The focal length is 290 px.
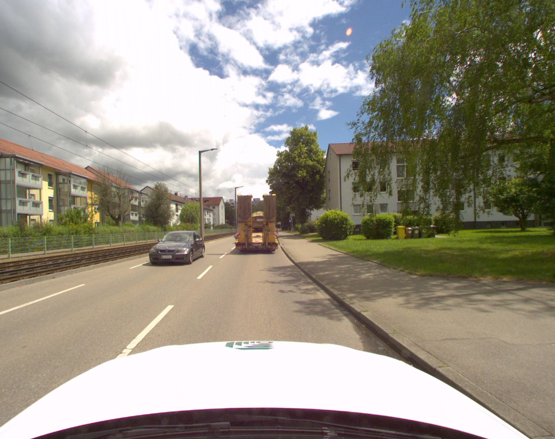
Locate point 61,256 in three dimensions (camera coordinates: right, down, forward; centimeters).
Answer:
(-1322, 221, 1646)

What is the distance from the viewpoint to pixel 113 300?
5761mm

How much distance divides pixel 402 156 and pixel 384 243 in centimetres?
700

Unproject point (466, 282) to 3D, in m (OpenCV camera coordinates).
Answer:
(4.37, 1.47, 7.34)

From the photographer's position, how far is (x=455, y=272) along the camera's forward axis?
8264mm

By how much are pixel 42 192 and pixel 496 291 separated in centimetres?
3848

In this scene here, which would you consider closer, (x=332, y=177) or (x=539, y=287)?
(x=539, y=287)

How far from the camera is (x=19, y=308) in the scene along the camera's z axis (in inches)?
198

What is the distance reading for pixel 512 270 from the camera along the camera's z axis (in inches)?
327

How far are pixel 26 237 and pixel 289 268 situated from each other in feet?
60.8

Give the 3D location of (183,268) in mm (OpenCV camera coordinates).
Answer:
(-3594, 1828, 10730)

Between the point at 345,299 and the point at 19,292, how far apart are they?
7.34 m

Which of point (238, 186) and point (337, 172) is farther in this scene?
point (238, 186)

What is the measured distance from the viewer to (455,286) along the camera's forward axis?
6932 mm

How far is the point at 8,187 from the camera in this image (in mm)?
23909

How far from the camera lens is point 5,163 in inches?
942

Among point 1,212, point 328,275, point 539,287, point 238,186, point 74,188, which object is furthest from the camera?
point 238,186

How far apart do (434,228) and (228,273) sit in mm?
8396

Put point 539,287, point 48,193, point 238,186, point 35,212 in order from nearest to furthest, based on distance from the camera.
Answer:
1. point 539,287
2. point 35,212
3. point 48,193
4. point 238,186

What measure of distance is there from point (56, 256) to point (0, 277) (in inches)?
308

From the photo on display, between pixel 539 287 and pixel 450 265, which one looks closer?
pixel 539 287

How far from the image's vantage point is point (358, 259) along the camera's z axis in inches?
480

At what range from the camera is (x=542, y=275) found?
24.6ft
